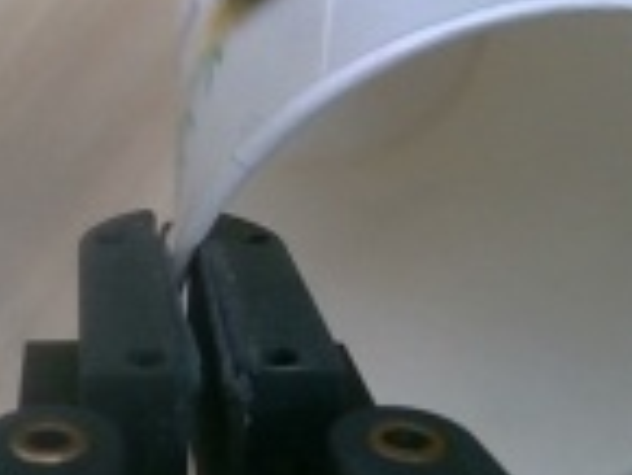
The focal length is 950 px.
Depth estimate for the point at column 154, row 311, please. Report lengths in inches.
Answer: 3.4
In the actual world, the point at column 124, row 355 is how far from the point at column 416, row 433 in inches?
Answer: 0.9
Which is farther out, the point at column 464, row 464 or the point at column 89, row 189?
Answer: point at column 89, row 189
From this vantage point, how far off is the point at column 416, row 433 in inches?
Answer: 2.9
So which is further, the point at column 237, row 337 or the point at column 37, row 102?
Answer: point at column 37, row 102
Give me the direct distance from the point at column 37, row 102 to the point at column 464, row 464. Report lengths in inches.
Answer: 7.9
